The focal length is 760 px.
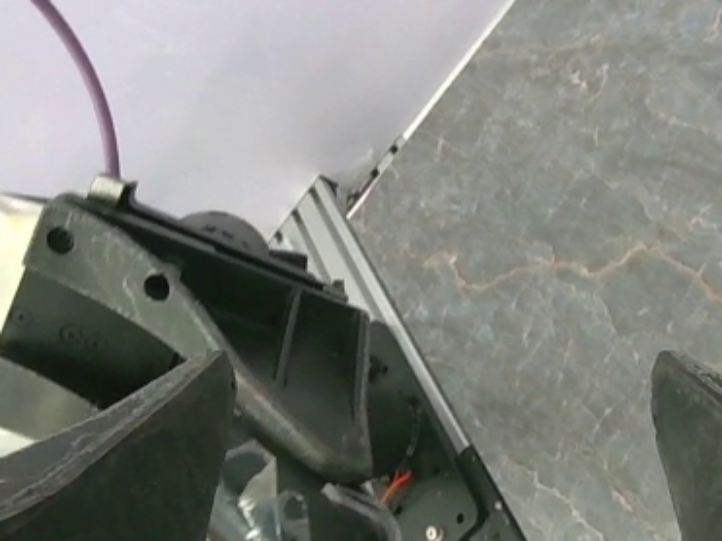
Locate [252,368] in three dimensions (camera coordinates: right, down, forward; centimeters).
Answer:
(-2.8, 2.5, 20.1)

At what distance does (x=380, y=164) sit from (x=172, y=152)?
7.50 inches

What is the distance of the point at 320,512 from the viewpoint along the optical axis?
0.532 ft

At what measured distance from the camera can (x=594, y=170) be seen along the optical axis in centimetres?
50.4

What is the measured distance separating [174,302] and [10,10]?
49.0 cm

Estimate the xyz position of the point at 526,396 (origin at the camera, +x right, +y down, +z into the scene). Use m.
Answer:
(0.107, 0.081, 0.483)

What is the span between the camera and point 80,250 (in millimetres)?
225

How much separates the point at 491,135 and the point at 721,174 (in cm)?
21.0

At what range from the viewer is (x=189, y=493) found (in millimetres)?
129

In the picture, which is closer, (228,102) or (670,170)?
(670,170)

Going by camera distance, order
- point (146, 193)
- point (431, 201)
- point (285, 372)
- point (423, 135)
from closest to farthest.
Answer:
point (285, 372)
point (431, 201)
point (423, 135)
point (146, 193)

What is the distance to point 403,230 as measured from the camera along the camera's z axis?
2.111 ft

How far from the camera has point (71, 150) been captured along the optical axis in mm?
684

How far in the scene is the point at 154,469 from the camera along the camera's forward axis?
0.373 ft

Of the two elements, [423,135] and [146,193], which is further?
[146,193]

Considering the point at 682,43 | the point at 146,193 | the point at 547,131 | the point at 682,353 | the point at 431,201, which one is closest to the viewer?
the point at 682,353

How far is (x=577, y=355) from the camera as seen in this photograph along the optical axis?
18.25 inches

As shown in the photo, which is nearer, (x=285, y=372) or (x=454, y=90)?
(x=285, y=372)

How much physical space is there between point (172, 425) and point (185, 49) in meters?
0.592

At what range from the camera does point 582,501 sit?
42.6cm

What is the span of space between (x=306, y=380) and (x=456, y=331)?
35.3 centimetres

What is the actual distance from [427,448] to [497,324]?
98 mm

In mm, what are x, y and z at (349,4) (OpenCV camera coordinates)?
(-9, -236, 679)
